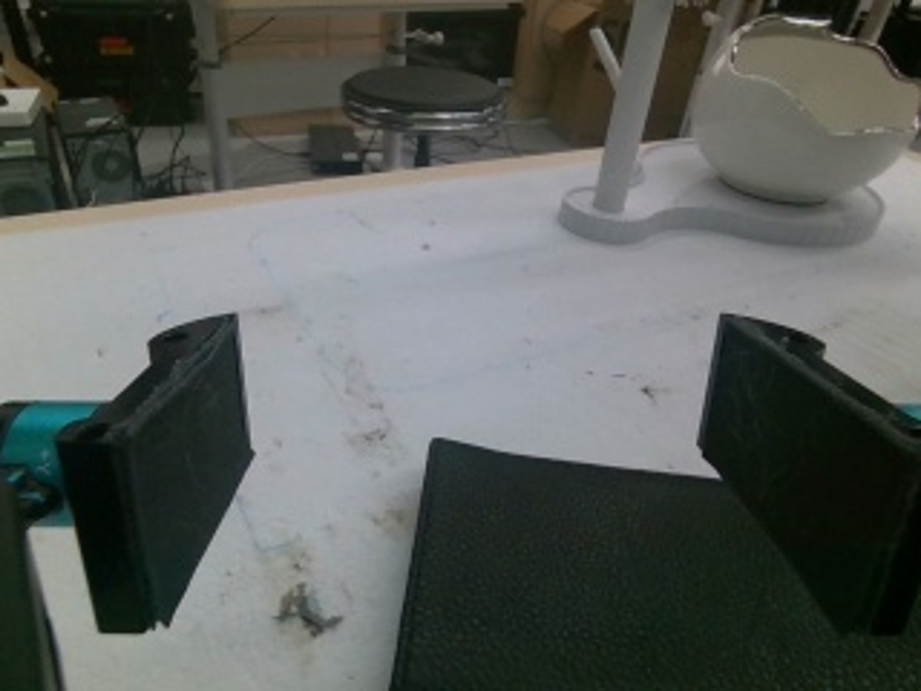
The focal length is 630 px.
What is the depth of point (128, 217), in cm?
37.9
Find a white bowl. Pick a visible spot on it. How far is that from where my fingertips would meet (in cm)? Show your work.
Where the fingertips would meet: at (473, 386), depth ~ 11.4 cm
White bowl: at (841, 107), depth ~ 43.6 cm
Forward = object depth - fingertip depth = 43.6 - 11.4 = 32.2 cm
Right of the fingertips ~ 28.7 cm
Down from the fingertips ~ -17.5 cm
Total distance = sqrt(forward**2 + right**2 + down**2) = sqrt(32.2**2 + 28.7**2 + (-17.5)**2) = 46.5 cm
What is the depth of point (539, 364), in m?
0.28
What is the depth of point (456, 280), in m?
0.34
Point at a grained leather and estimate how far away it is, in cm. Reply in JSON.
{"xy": [600, 580], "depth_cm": 17.2}
